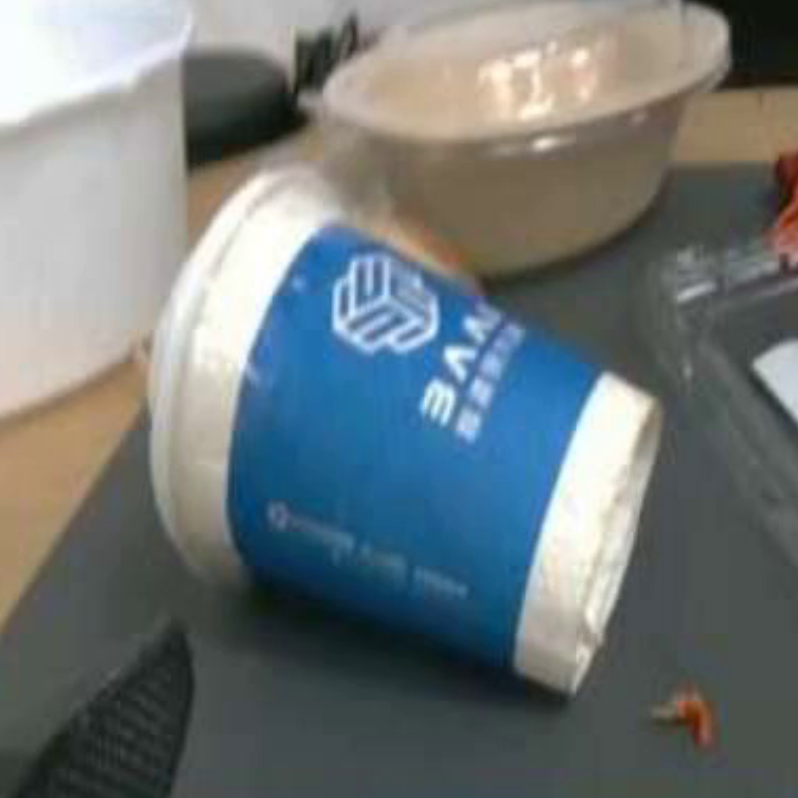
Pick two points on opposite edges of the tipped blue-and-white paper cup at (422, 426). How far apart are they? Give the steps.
True size ≈ 13.5 cm
Opposite edges: (153, 339), (645, 498)
Apparent size = √((645 - 153)² + (498 - 339)²) = 517 px
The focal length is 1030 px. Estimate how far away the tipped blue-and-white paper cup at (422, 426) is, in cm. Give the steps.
Distance = focal length × true size / apparent size = 1030 × 13.5 / 517 = 26.9 cm
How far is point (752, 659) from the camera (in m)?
0.275
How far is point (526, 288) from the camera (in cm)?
46.1
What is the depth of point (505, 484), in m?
0.250
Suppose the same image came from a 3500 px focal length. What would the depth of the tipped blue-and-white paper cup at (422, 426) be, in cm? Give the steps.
Distance = focal length × true size / apparent size = 3500 × 13.5 / 517 = 91.4 cm
